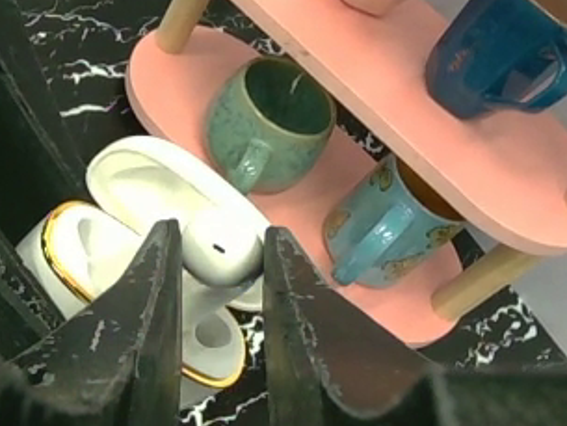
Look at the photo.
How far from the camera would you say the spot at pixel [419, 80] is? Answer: 562 millimeters
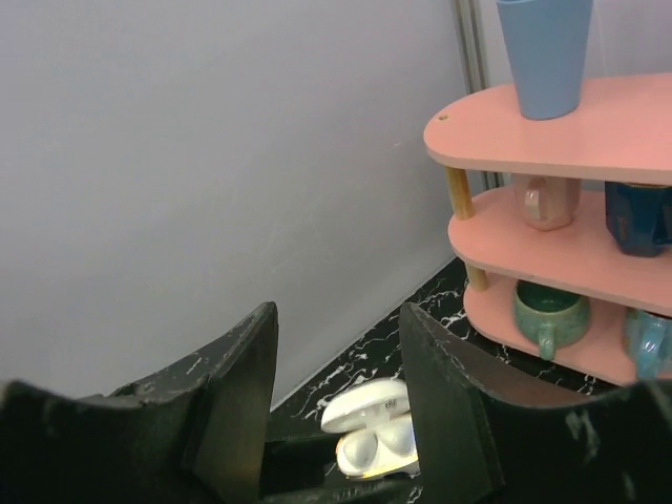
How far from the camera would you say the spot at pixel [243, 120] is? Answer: 562 millimeters
